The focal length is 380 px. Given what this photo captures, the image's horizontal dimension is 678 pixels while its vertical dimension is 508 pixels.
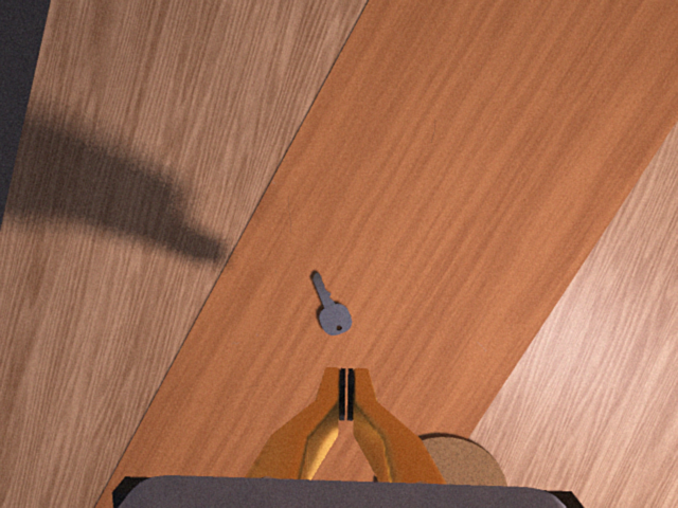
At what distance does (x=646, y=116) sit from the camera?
24.5cm

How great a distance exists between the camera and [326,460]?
0.28 m

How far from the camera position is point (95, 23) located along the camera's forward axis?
0.789ft

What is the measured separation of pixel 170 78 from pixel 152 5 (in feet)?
0.15

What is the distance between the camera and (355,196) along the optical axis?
0.25 meters

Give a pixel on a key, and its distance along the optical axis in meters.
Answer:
(332, 310), 0.258 meters

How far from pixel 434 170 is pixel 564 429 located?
0.687 ft

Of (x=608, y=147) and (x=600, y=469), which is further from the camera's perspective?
(x=600, y=469)

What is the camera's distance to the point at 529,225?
0.833 feet

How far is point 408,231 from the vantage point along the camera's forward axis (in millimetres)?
255

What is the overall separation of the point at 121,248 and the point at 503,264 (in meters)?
0.26

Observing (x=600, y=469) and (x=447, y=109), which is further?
(x=600, y=469)

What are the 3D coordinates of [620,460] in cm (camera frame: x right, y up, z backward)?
(20.7, -15.2, -27.6)

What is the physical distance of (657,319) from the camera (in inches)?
10.35

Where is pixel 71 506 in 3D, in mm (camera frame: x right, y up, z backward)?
(-201, -190, -282)

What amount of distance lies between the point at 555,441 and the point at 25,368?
1.267 ft

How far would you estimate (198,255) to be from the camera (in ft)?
0.85
